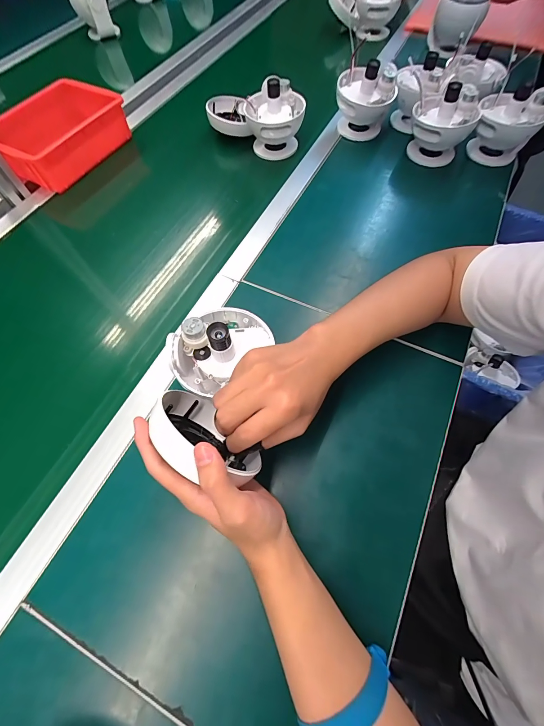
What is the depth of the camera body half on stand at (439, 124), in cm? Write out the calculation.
Edge pixels: (472, 85), (416, 164)
Physical span ≈ 19.1 cm
Span in pixels = √((472 - 416)² + (164 - 85)²) = 97 px
Focal length ≈ 310 px
Distance from the camera = focal length × physical span / span in pixels = 310 × 19.1 / 97 = 61.0 cm
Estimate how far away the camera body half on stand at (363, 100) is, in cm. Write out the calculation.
Edge pixels: (369, 60), (369, 141)
Physical span ≈ 16.9 cm
Span in pixels = 141 - 60 = 81 px
Distance from the camera = focal length × physical span / span in pixels = 310 × 16.9 / 81 = 64.7 cm
